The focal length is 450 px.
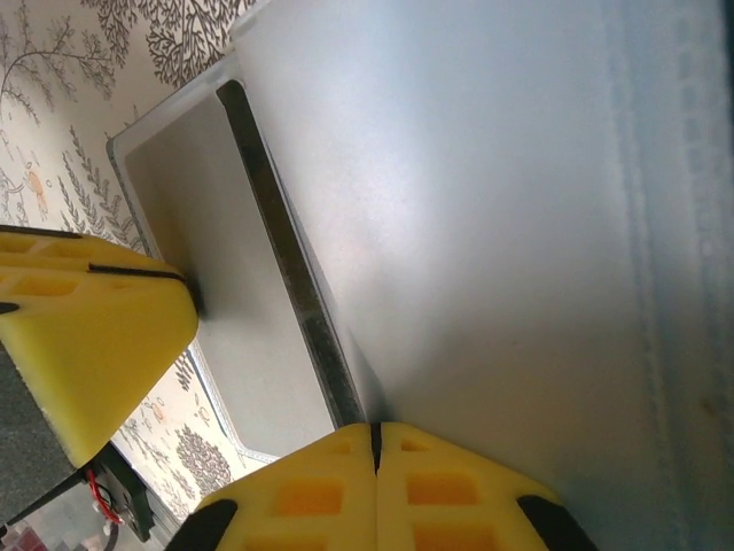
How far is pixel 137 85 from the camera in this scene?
119 millimetres

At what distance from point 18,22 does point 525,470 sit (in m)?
0.204

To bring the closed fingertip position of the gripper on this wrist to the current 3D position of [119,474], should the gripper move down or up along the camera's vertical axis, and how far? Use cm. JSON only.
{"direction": "down", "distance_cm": 10.1}

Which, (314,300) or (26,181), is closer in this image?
(314,300)

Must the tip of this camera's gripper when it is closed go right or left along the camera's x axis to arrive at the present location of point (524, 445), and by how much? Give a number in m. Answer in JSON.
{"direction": "right", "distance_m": 0.023}

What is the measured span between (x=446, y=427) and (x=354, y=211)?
4.1 cm

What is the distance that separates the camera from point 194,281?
0.120 metres

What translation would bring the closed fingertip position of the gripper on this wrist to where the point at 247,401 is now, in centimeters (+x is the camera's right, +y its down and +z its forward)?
(-3.7, 0.1, 3.7)

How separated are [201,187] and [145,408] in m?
0.173

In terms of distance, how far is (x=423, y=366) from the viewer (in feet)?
0.250

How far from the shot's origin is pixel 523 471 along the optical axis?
7.1 centimetres

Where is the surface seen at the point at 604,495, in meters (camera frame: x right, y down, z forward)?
(0.033, 0.031, 0.063)

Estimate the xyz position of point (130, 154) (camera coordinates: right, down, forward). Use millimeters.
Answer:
(-69, -35, 128)

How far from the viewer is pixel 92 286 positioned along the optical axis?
0.094 meters

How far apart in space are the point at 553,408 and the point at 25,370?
8.9 centimetres

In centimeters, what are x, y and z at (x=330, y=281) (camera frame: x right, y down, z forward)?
(-0.8, 0.1, 8.6)

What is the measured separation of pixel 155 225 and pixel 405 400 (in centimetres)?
9.2

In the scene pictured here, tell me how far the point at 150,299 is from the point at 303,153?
0.050 metres

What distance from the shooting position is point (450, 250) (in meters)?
0.066

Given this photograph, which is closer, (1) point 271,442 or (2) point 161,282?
(2) point 161,282

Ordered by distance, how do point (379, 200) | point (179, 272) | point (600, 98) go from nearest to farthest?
point (600, 98), point (379, 200), point (179, 272)

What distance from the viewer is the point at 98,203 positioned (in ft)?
0.551

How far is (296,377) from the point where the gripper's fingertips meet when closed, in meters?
0.026

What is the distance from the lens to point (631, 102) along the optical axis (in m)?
0.048

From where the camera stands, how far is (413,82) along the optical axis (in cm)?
6.3

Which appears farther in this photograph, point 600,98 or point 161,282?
point 161,282

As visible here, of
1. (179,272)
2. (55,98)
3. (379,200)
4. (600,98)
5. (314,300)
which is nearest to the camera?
(600,98)
